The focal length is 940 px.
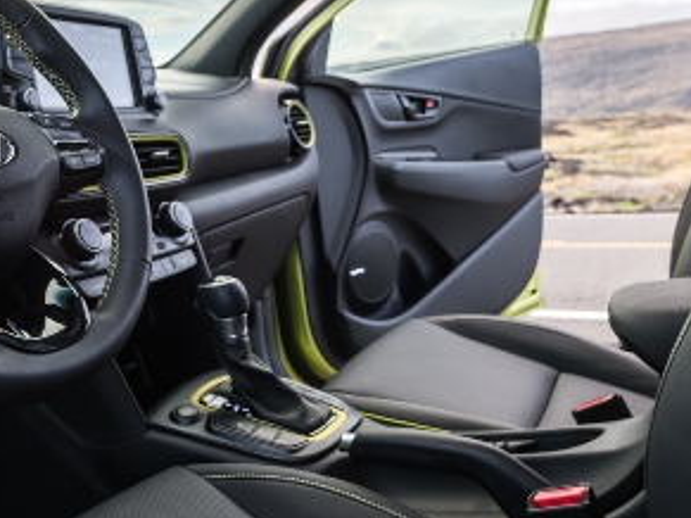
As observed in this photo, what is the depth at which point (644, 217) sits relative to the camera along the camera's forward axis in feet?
11.8

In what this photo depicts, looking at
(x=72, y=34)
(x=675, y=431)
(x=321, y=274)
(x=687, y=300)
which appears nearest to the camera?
(x=675, y=431)

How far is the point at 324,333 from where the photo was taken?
2.42m

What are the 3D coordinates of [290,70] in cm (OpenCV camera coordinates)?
(-14, -49, 237)

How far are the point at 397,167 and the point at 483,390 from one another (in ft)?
3.28

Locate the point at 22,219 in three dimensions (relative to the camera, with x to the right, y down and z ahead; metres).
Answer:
(-0.35, -0.04, 0.98)

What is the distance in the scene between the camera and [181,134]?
174 centimetres

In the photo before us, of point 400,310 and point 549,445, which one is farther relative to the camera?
point 400,310

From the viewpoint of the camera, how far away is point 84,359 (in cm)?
89

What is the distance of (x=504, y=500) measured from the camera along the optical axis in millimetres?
1128

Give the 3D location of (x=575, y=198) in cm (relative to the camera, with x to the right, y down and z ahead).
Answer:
(77, -22, 328)

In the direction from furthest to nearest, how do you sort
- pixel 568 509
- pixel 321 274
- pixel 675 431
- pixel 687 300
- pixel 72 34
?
1. pixel 321 274
2. pixel 72 34
3. pixel 687 300
4. pixel 568 509
5. pixel 675 431

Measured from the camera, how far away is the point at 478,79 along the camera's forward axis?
8.91ft

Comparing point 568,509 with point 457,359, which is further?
point 457,359

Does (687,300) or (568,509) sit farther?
(687,300)

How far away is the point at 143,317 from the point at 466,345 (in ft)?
1.99

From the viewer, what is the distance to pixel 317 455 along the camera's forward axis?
4.31 feet

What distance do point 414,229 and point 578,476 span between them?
1451 millimetres

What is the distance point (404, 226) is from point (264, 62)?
59 cm

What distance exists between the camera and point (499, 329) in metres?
1.85

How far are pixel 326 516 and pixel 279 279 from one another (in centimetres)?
141

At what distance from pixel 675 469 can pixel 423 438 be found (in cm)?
42

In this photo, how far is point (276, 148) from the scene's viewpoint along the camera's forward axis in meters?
2.13
